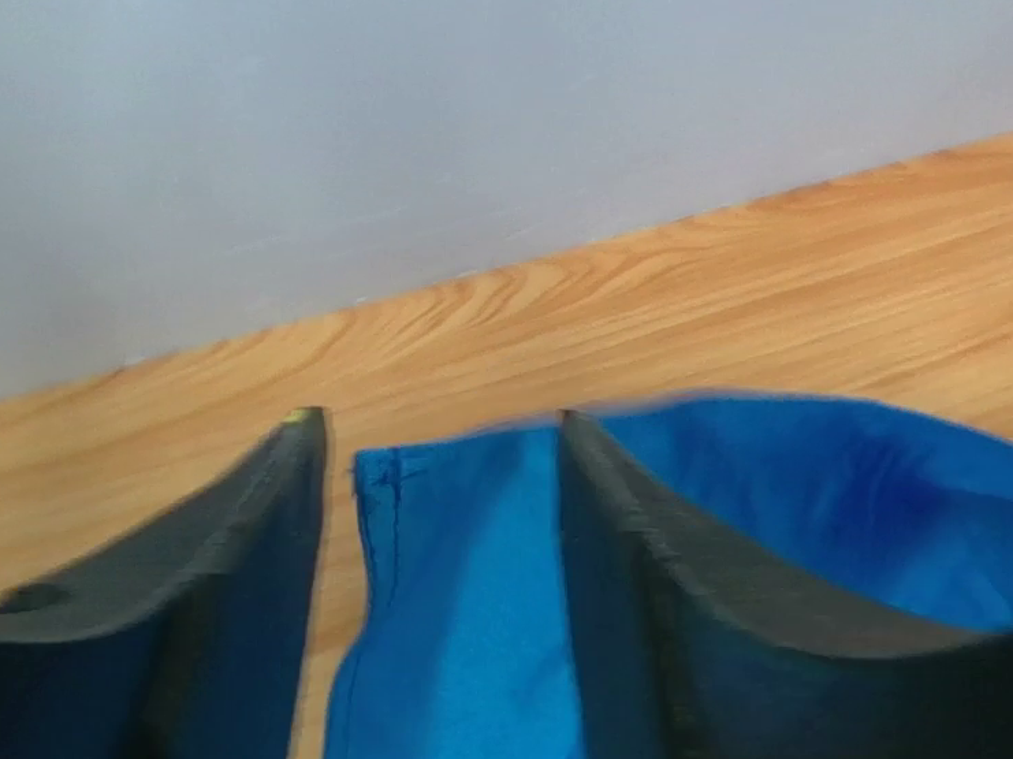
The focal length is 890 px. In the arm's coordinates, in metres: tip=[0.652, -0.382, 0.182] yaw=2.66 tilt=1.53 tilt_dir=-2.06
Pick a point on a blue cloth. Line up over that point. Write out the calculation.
Blue cloth: at (995, 534)
Going straight down, the gripper lands at: (408, 689)
Offset right in the picture: about 0.199 m
Offset up in the picture: about 0.052 m
Picture right, in the arm's axes = (cos(yaw), sin(yaw)) = (cos(2.66), sin(2.66)) = (-0.886, 0.463)
Picture up, in the arm's axes = (-sin(yaw), cos(yaw)) = (-0.463, -0.886)
Move = offset right * picture right + offset up * picture up = 0.199 * (-0.886, 0.463) + 0.052 * (-0.463, -0.886) = (-0.200, 0.046) m
New position = tip + move = (0.652, -0.382) + (-0.200, 0.046) = (0.452, -0.336) m
Distance to move = sqrt((-0.200)^2 + 0.046^2) = 0.205 m
Lined up before moving (within 0.02 m)? 0.205 >= 0.02, so no
